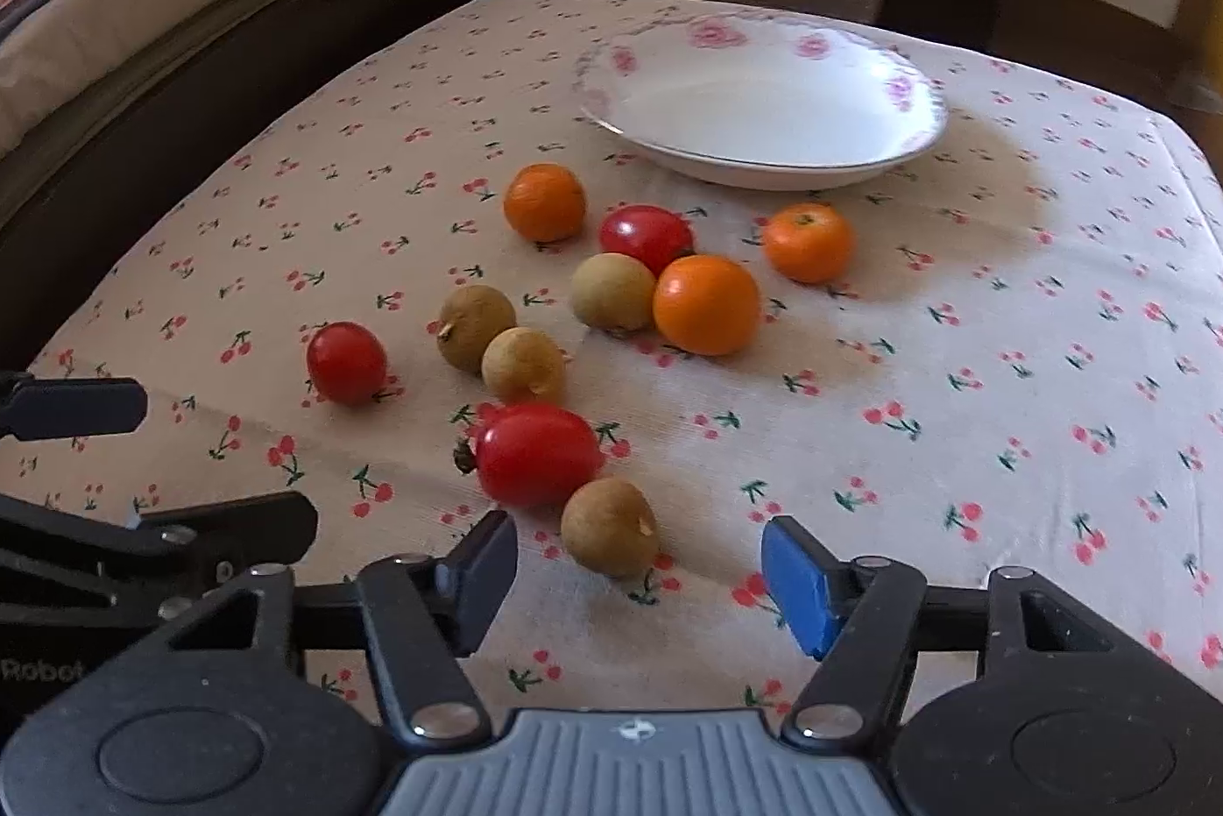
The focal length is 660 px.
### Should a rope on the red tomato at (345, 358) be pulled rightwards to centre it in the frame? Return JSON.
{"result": "yes"}

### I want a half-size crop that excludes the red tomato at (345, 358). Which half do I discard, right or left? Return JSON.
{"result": "left"}

